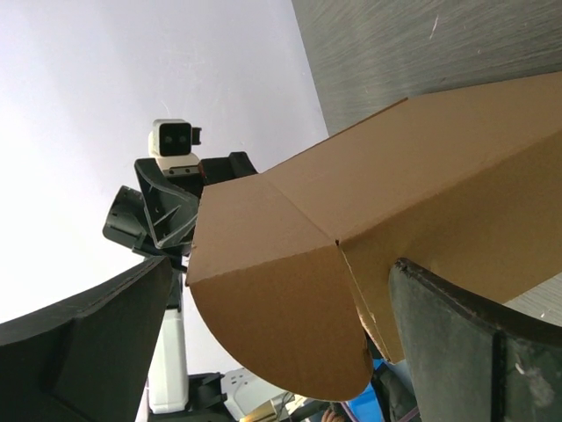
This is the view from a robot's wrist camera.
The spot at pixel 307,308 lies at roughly 13 cm from the camera.
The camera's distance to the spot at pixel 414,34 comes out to 37 cm.
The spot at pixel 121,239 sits 49 cm from the camera.
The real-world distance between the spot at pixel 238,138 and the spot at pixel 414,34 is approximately 51 cm.
